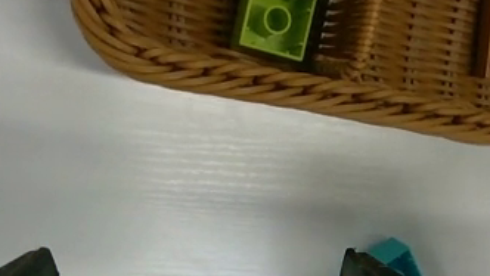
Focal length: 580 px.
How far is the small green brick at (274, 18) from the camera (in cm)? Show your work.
True span ≈ 3.5 cm
Edges: (238, 10), (310, 26)
Apparent span = √((310 − 238)² + (26 − 10)²) = 74 px
Distance = focal length × true span ÷ apparent span = 580 × 3.5 ÷ 74 = 27.4 cm
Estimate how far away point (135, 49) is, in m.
0.23
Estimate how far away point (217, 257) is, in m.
0.32
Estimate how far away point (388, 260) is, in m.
0.33
